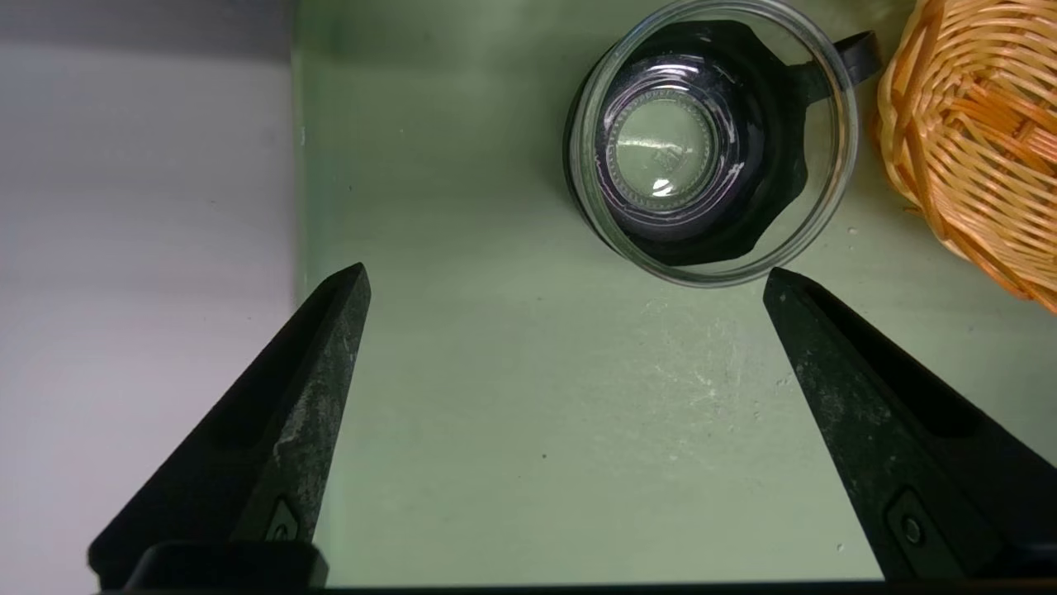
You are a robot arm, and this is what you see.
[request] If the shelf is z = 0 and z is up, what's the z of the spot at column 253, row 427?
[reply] 0.117 metres
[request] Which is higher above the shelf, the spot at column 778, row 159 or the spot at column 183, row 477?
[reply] the spot at column 183, row 477
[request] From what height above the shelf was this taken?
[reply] 0.191 metres
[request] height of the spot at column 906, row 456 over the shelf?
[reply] 0.128 metres
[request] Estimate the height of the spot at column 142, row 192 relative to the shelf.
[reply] 0.000 metres
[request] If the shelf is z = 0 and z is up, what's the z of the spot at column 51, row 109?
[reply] 0.000 metres
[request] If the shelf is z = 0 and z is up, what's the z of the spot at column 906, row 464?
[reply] 0.128 metres
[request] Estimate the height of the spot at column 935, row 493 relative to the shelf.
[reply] 0.134 metres
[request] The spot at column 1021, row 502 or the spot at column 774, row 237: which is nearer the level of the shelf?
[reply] the spot at column 774, row 237
